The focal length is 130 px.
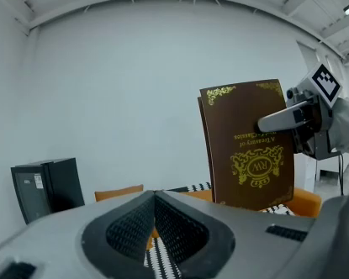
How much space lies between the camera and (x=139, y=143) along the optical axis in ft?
3.266

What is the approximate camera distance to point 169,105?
1.031m

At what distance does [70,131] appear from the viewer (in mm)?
861

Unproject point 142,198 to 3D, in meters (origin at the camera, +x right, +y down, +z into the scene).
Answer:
(-0.023, 0.046, 0.091)

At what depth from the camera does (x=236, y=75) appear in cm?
115.0

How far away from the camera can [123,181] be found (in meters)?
0.983

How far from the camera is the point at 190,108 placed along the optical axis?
1068 millimetres

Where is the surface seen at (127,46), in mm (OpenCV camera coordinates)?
(-406, -855, 932)

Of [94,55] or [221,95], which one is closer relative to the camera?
[221,95]

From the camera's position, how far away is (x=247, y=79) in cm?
117.9

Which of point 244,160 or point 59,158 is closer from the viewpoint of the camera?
point 244,160

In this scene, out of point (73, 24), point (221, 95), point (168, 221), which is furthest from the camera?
point (73, 24)

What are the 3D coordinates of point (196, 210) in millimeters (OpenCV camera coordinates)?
(14, 43, 73)

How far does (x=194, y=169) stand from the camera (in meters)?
1.104

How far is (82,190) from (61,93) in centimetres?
90.8

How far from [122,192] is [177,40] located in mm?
1444

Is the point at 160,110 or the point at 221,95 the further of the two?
the point at 160,110

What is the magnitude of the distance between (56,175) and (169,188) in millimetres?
868

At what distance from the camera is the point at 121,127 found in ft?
3.147

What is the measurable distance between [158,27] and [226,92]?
1300mm

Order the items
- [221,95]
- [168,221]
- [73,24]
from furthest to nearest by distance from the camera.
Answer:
[73,24] > [221,95] > [168,221]

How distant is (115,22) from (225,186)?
5.196 feet

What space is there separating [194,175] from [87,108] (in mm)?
1089
